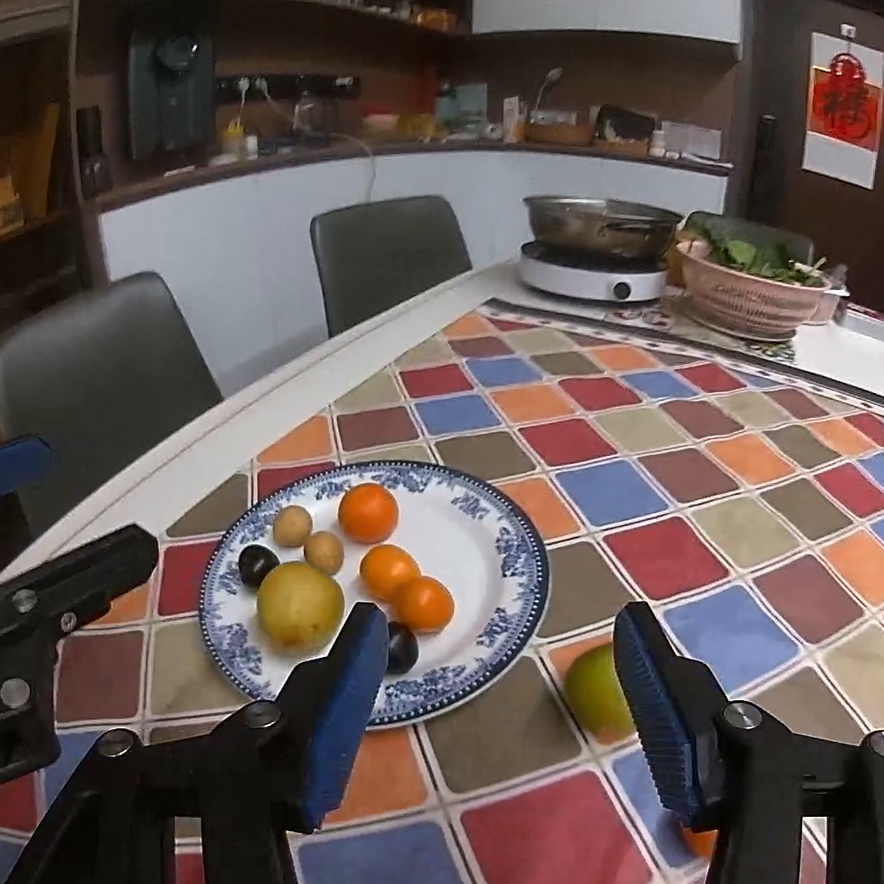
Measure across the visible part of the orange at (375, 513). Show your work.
Physical size ~ 3.9 cm
Edge pixels: (338, 513), (397, 513)
Size in the image = 397 - 338 = 59 px
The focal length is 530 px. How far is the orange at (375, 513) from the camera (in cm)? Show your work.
Distance from the camera = focal length * physical size / size in the image = 530 * 3.9 / 59 = 35.0 cm
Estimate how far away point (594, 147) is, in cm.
170.1
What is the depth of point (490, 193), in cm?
177.8
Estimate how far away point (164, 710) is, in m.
0.225
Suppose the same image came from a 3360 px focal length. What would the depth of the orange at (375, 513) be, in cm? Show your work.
Distance from the camera = focal length * physical size / size in the image = 3360 * 3.9 / 59 = 222.1 cm
